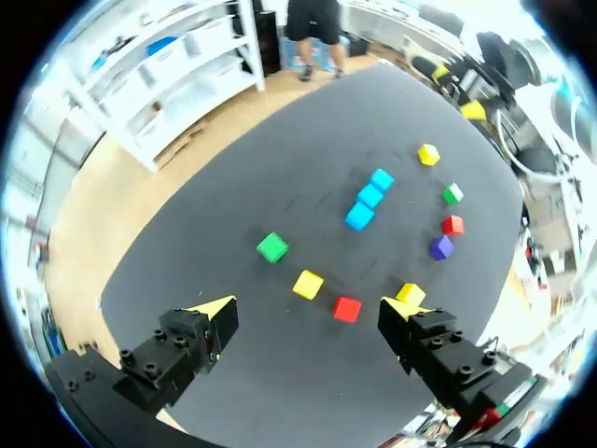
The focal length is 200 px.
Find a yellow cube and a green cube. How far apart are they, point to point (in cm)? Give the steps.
Yellow cube: pixel (308, 285), depth ~ 26.0 cm
Green cube: pixel (272, 247), depth ~ 27.3 cm
Gap in the image plane ~ 7.1 cm
Depth gap = 27.3 - 26.0 = 1.3 cm
Total distance = sqrt(gap in the image plane**2 + depth gap**2) = sqrt(7.1**2 + 1.3**2) = 7.2 cm
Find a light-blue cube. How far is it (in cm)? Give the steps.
Position in the image: (359, 215)
Edges: (350, 210), (368, 223)
Apparent size = sqrt((368 - 350)**2 + (223 - 210)**2) = 22 px
Physical size ~ 3.4 cm
Distance = focal length * physical size / apparent size = 200 * 3.4 / 22 = 30.9 cm
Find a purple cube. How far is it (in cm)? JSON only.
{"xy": [442, 247], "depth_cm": 27.6}
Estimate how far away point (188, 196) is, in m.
0.319
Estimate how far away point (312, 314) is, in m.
0.276
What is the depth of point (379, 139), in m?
0.365
